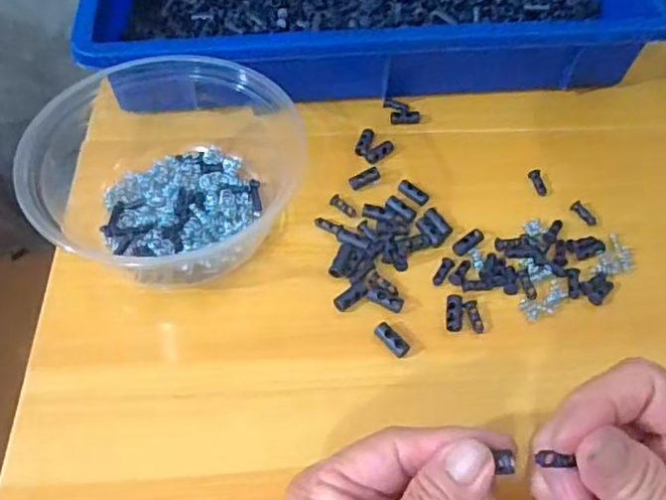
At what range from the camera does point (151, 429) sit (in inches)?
11.45

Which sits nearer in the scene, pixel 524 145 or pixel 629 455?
pixel 629 455

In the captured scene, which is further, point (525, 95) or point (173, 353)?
point (525, 95)

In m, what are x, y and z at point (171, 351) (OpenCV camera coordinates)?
(-0.081, 0.050, 0.309)

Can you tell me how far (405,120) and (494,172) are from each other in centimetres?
6.7

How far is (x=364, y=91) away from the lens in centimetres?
40.4

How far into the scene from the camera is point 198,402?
0.300 metres

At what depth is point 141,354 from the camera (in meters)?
0.306

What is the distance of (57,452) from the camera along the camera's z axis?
0.900 ft

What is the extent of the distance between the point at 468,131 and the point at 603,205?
9.3 centimetres

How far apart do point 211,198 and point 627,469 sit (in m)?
0.237

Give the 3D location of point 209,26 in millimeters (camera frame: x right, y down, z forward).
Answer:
(-83, -150, 406)

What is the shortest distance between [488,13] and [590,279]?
0.222 metres

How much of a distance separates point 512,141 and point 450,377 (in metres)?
0.169

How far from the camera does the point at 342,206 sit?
0.351 metres

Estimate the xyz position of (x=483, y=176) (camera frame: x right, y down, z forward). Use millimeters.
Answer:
(92, -45, 372)

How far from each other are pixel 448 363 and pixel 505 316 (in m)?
0.041

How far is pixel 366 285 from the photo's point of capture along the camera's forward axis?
32.1 cm

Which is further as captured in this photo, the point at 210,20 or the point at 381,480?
the point at 210,20

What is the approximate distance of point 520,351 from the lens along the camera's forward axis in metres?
0.307

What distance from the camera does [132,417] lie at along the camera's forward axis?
29.1 cm

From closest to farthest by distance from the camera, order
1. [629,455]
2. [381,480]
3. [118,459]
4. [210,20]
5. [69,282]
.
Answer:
[629,455] → [381,480] → [118,459] → [69,282] → [210,20]

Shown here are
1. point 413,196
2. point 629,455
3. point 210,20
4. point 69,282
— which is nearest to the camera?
point 629,455
